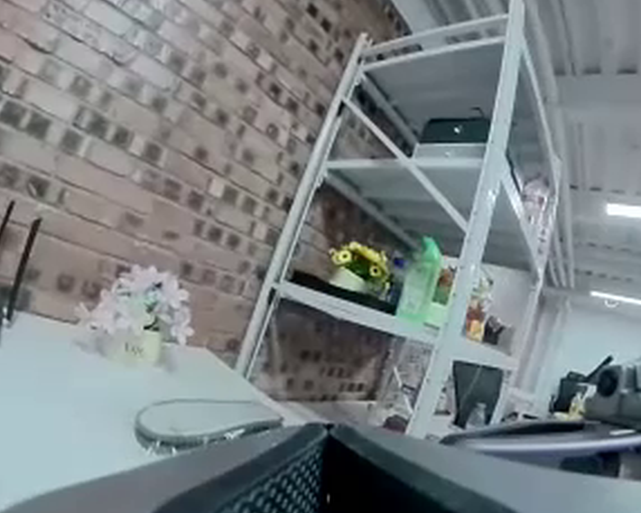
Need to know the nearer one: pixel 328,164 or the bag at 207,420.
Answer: The bag at 207,420, I think.
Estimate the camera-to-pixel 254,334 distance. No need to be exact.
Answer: Roughly 1005 millimetres from the viewpoint.
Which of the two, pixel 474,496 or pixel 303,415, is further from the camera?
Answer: Looks like pixel 303,415.
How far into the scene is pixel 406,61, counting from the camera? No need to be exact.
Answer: 1048 millimetres, roughly.
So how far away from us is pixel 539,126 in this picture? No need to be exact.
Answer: Approximately 1038 millimetres.
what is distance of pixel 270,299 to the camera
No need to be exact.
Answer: I'd say 1025 millimetres.
